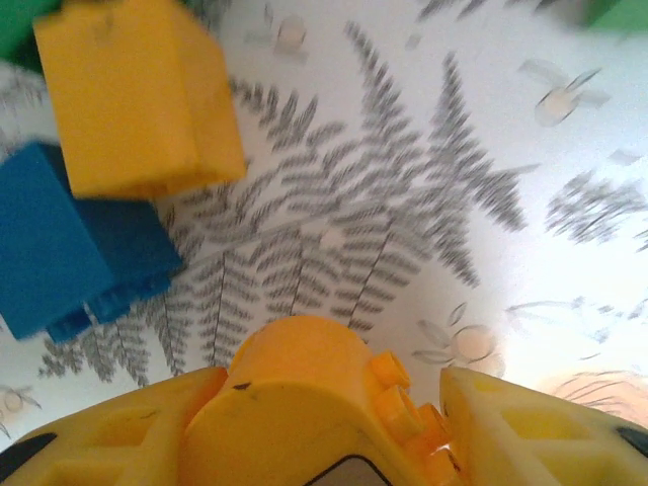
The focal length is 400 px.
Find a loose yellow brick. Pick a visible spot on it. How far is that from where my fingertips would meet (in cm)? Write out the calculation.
Where the fingertips would meet: at (335, 387), depth ≈ 9.4 cm
Loose yellow brick: at (136, 96), depth ≈ 8.4 cm
Forward = object depth − fingertip depth = 8.4 − 9.4 = -1.0 cm
Right of the fingertips ≈ -4.3 cm
Down from the fingertips ≈ -6.6 cm
Total distance = √(forward² + right² + down²) = √((-1.0)² + (-4.3)² + (-6.6)²) = 7.9 cm
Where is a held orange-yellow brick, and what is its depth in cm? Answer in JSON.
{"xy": [294, 365], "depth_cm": 7.4}
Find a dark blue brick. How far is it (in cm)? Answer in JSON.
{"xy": [71, 243], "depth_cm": 9.0}
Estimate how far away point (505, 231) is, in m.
0.106
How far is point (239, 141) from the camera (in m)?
0.113
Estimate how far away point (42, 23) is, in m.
0.086
